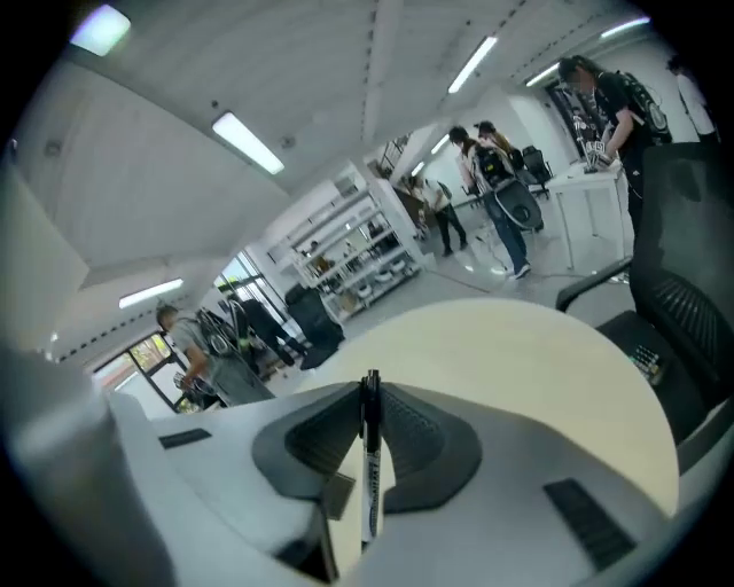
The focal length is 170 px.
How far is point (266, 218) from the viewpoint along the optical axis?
3.052m

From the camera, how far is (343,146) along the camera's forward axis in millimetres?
2654

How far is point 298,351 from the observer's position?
74.11 inches

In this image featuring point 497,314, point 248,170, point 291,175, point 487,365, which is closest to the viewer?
point 487,365

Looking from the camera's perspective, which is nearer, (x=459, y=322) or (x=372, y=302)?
(x=459, y=322)

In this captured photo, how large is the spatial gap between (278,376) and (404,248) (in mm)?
3719

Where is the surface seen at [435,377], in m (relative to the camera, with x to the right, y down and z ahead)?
(0.143, 0.178, 0.357)

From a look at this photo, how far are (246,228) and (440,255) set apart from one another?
4174 millimetres

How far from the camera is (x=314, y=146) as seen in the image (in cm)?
219.6

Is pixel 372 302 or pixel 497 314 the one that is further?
pixel 372 302

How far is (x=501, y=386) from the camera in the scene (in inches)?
9.45

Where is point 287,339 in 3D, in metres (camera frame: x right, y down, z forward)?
(-0.981, 0.476, 1.863)

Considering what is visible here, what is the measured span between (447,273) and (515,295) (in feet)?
4.218

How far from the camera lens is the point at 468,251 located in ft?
9.105

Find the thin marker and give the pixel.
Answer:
[371,459]

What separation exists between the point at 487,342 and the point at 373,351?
1.276 ft

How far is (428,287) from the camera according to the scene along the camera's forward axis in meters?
2.651

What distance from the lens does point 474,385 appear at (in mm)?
279
